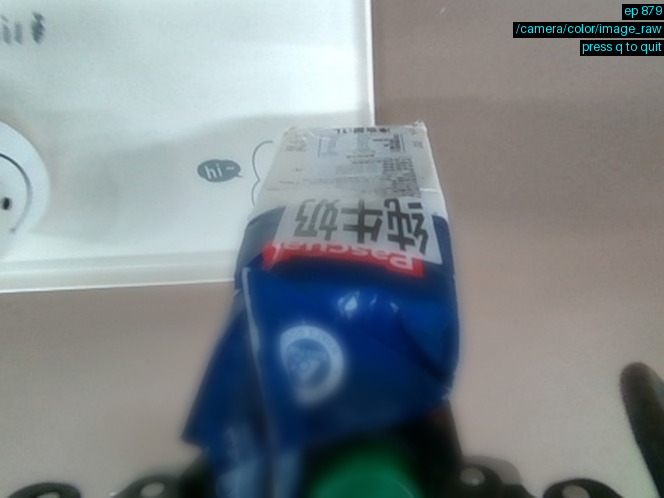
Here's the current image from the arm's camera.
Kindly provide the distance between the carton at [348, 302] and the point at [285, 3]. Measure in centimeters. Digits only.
25.7
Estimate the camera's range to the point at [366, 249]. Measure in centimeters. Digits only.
13.7
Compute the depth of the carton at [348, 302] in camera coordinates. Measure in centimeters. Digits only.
12.2
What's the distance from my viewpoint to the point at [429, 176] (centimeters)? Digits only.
19.0
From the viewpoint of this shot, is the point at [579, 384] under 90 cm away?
Yes
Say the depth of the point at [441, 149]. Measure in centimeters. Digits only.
37.8
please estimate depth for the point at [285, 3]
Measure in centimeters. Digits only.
32.8
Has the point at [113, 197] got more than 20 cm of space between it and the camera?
Yes
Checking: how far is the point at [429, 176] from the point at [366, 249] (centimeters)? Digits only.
6.3
